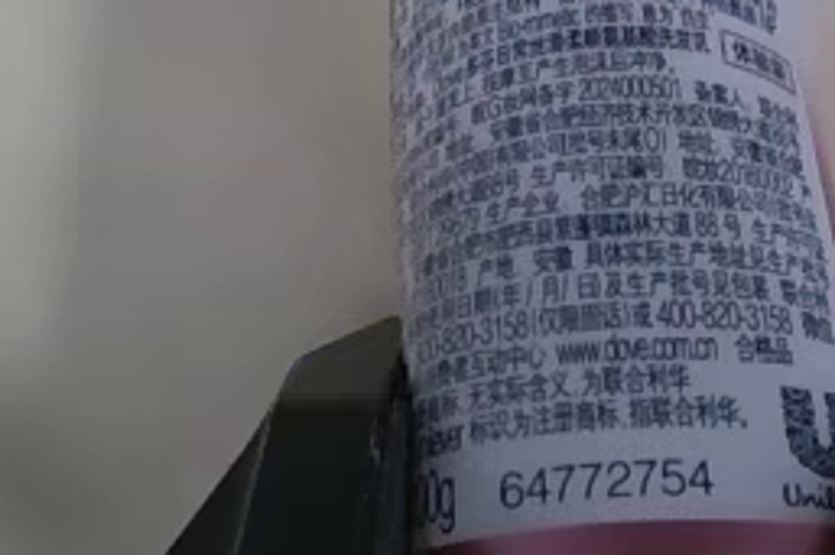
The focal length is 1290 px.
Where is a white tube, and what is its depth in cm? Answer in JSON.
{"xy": [648, 511], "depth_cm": 7.0}
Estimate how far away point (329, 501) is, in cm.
6.8
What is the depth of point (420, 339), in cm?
8.2
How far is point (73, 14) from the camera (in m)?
0.131
